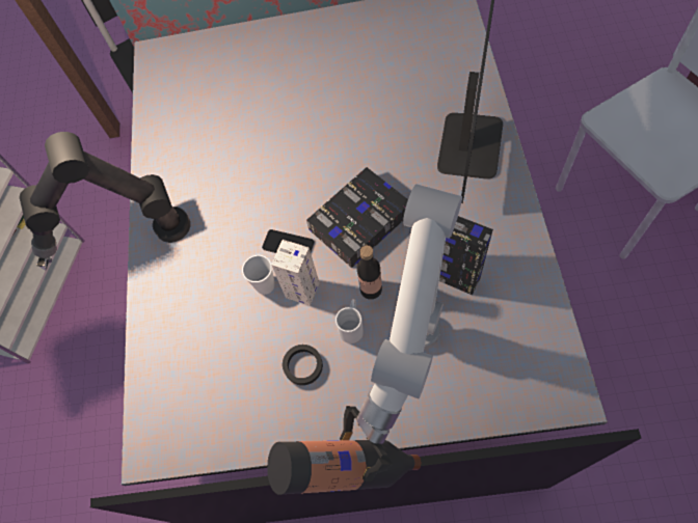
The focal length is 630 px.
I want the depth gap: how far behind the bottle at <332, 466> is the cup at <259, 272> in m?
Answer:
0.62
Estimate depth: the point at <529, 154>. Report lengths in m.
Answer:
2.81
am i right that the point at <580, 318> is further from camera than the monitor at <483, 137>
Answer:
yes
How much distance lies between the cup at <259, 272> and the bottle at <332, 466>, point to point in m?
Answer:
0.74
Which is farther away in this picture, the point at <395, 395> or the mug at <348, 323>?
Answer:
mug at <348, 323>
